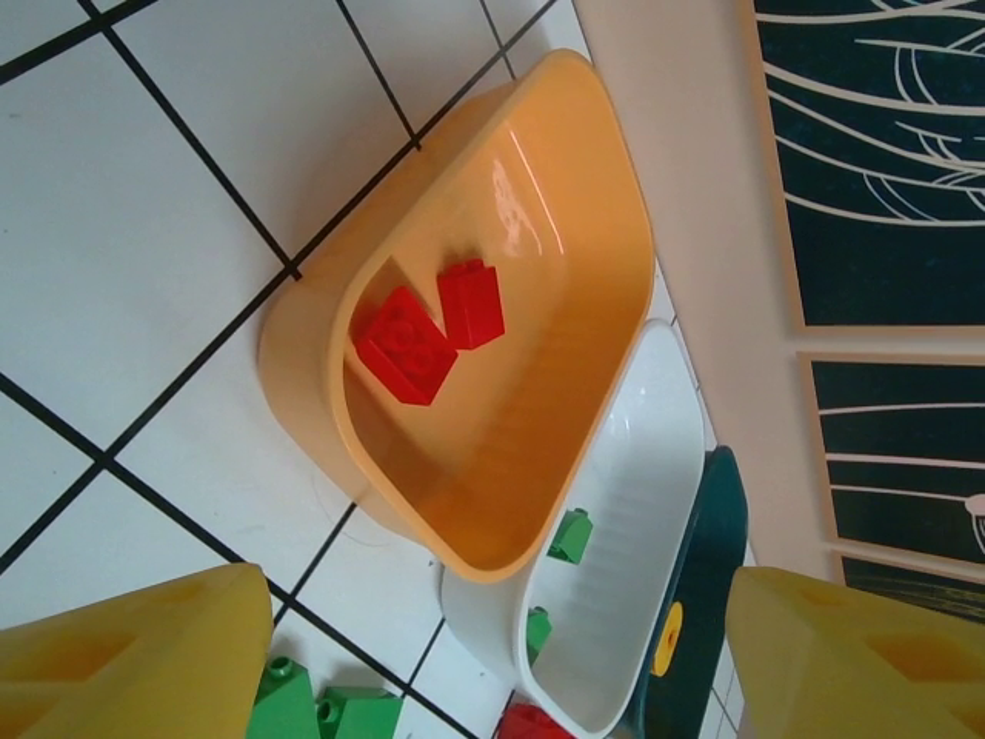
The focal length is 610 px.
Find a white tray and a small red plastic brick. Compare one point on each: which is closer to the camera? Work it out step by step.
White tray: at (637, 478), depth ≈ 48.0 cm
Small red plastic brick: at (405, 350), depth ≈ 27.2 cm
Depths: 27.2 < 48.0
Closer to the camera: small red plastic brick
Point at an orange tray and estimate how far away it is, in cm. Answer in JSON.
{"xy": [520, 183], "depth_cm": 36.4}
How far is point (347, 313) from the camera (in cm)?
19.5
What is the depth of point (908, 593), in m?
0.746
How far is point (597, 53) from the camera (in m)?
0.432
